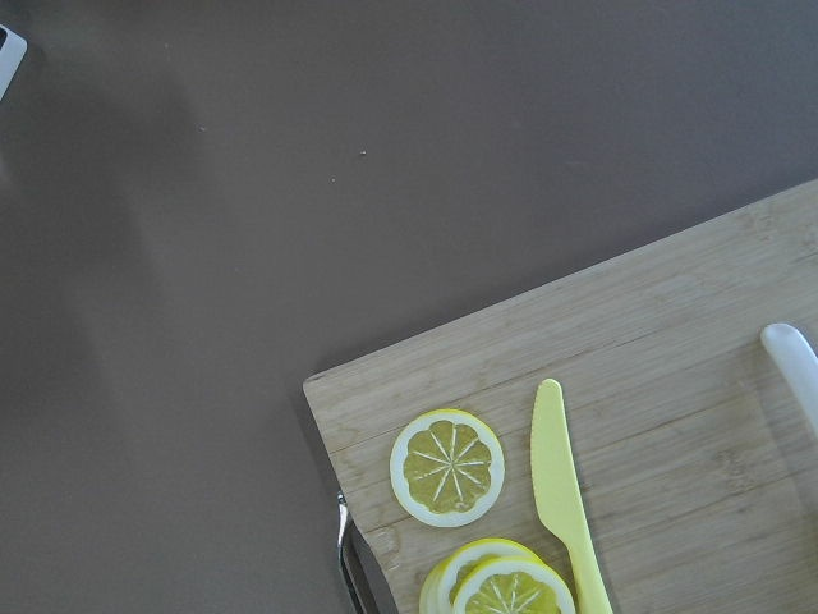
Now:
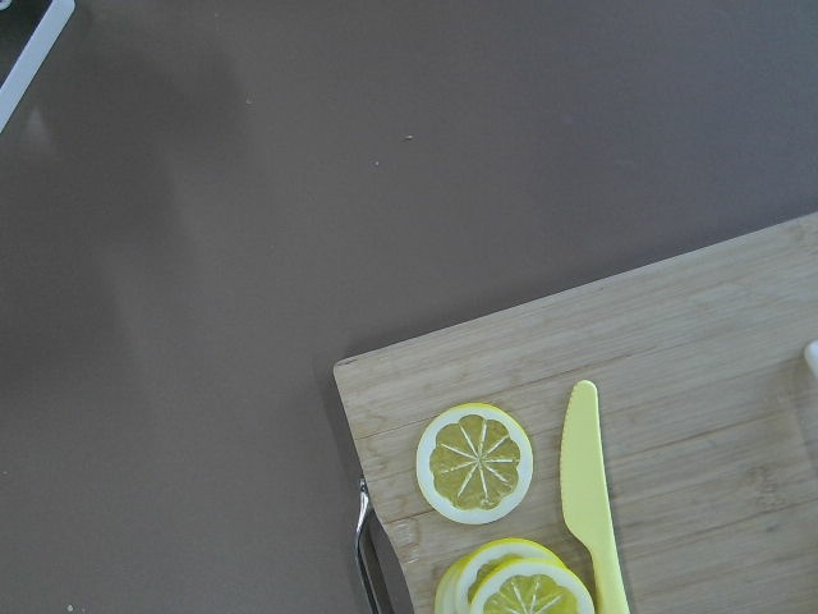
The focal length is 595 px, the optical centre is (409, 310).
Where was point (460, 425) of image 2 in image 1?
[431, 431]
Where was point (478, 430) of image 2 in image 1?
[448, 435]
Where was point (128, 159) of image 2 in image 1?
[89, 193]
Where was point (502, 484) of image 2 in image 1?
[476, 486]
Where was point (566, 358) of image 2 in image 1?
[530, 358]
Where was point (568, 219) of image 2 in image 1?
[523, 221]
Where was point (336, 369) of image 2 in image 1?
[306, 385]
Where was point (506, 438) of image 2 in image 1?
[476, 440]
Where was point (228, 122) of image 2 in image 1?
[184, 150]
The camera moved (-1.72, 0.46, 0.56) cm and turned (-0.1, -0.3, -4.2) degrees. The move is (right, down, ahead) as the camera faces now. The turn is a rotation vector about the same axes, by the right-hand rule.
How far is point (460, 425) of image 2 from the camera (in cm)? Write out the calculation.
Same point in image 1: (431, 431)
Lens distortion: small
Corrected for the turn = (431, 431) rotated by (0.1, 0.3, 4.2) degrees = (425, 431)
Disparity in x = 425 - 460 = -35 px
Pixels from centre = 425 - 409 = 16 px
Depth = (focal length · move right - pixels from centre · move ahead) / disparity = (595 · (-1.72) - 16 · 0.56) / (-35) = (-1023.4 - 8.96) / (-35) = -1032.36 / (-35) = 29.5 cm
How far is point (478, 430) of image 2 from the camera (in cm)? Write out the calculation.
Same point in image 1: (448, 435)
Lens distortion: small
Corrected for the turn = (448, 435) rotated by (0.1, 0.3, 4.2) degrees = (442, 437)
Disparity in x = 442 - 478 = -36 px
Pixels from centre = 442 - 409 = 33 px
Depth = (focal length · move right - pixels from centre · move ahead) / disparity = (595 · (-1.72) - 33 · 0.56) / (-36) = (-1023.4 - 18.48) / (-36) = -1041.88 / (-36) = 28.9 cm
